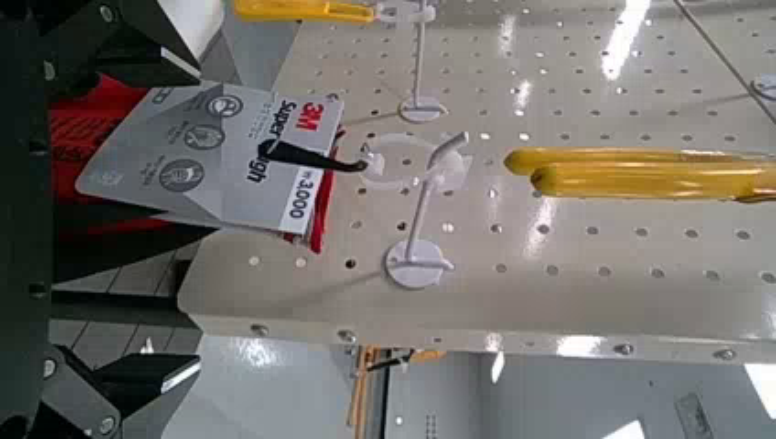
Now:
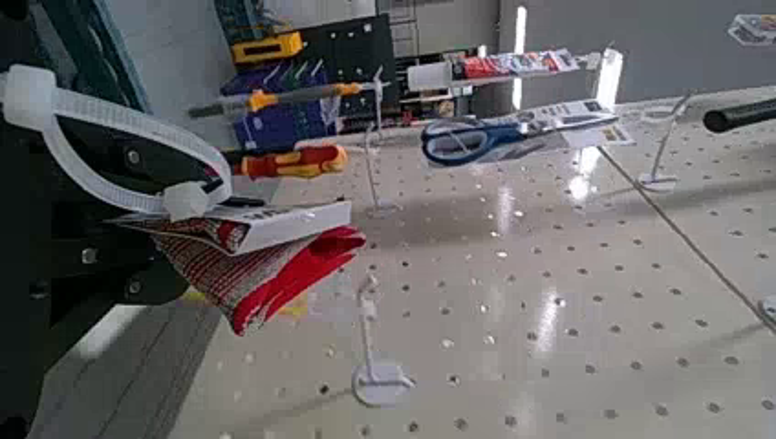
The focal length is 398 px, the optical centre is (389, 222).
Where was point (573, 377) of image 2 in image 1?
[581, 116]
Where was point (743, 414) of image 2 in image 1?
[708, 142]
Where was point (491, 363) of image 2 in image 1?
[514, 104]
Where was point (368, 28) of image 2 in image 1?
out of view
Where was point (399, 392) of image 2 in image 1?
[437, 116]
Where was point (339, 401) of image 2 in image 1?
[388, 119]
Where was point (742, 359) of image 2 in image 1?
[721, 113]
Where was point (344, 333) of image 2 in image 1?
[391, 81]
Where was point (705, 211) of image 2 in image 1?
[733, 17]
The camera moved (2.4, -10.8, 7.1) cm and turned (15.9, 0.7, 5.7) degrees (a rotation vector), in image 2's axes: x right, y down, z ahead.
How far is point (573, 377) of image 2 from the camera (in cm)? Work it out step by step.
Same point in image 1: (581, 116)
Lens distortion: small
Corrected for the turn = (581, 116) rotated by (-15.9, -0.7, -5.7) degrees = (562, 212)
Shift in y = 212 − 377 = -165 px
Pixels from centre = 212 − 222 = -10 px
Depth = (focal length × move down − pixels from centre × move ahead) / shift = (398 × (-10.8) − (-10) × 7.1) / (-165) = (-4298.4 − (-71)) / (-165) = -4227.4 / (-165) = 25.6 cm
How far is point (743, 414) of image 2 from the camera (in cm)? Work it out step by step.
Same point in image 1: (708, 142)
Lens distortion: small
Corrected for the turn = (708, 142) rotated by (-15.9, -0.7, -5.7) degrees = (688, 224)
Shift in y = 224 − 414 = -190 px
Pixels from centre = 224 − 222 = 2 px
Depth = (focal length × move down − pixels from centre × move ahead) / shift = (398 × (-10.8) − 2 × 7.1) / (-190) = (-4298.4 − 14.2) / (-190) = -4312.6 / (-190) = 22.7 cm
